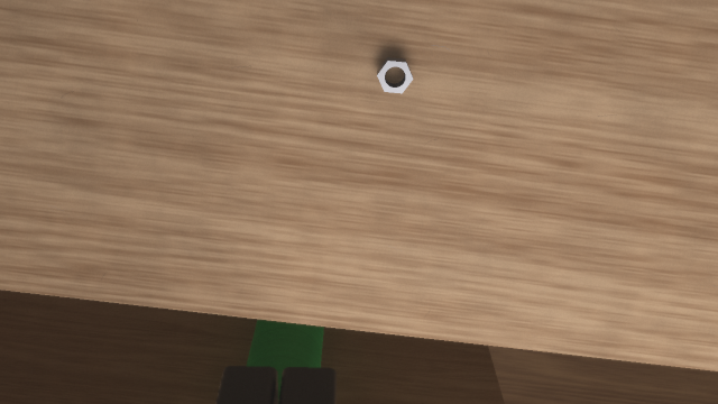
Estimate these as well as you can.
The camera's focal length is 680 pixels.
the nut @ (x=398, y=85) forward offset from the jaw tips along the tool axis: 24 cm.
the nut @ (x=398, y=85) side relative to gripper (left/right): Right.
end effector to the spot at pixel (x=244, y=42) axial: 25 cm.
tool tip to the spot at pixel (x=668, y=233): 33 cm.
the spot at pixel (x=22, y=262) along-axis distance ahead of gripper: 24 cm.
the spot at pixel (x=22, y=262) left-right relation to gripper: Left.
